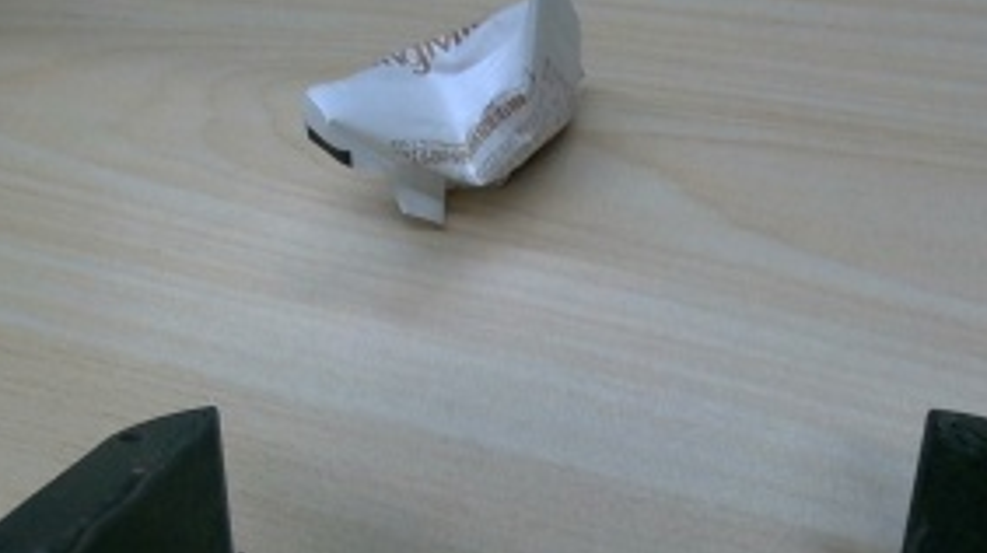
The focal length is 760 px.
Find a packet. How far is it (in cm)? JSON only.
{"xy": [460, 106], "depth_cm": 12.5}
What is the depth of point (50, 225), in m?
0.151
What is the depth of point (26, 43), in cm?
18.2
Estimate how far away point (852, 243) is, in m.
0.132
